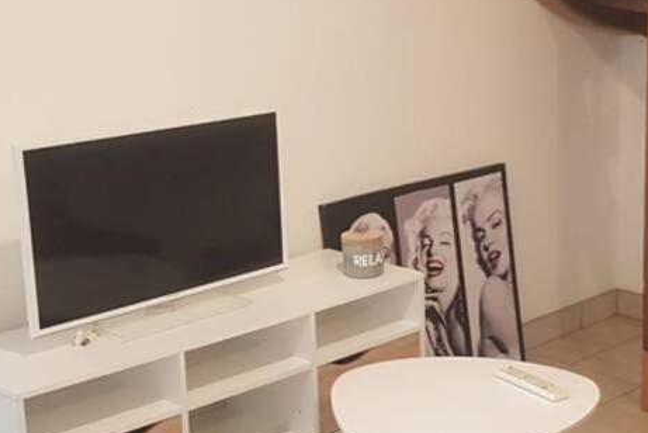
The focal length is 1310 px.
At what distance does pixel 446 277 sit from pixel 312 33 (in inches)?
35.3

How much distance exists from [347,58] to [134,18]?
2.37 feet

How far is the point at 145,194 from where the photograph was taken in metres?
2.96

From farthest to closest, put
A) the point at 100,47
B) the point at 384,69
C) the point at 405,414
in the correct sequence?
the point at 384,69 → the point at 100,47 → the point at 405,414

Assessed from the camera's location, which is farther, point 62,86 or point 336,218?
point 336,218

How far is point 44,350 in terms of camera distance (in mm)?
2859

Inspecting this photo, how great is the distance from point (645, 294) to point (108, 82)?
5.54 feet

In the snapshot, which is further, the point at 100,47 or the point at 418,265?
the point at 418,265

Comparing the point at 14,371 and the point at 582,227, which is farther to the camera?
the point at 582,227

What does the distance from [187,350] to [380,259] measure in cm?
62

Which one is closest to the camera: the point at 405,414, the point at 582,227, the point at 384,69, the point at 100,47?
the point at 405,414

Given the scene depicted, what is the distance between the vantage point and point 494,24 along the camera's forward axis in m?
4.12

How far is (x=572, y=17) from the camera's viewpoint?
4.33 metres

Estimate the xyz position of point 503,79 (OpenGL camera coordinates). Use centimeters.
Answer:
(58, 44, -418)

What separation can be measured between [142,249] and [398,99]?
1180mm

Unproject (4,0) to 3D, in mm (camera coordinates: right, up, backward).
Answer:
(-699, 473, -2980)

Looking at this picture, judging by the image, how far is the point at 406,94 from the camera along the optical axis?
390cm

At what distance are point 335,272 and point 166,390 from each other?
69 centimetres

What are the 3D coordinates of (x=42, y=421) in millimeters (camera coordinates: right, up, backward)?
(-598, -438, -2834)

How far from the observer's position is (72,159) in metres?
2.80

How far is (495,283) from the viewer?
4.18 meters

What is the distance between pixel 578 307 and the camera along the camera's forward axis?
460 centimetres
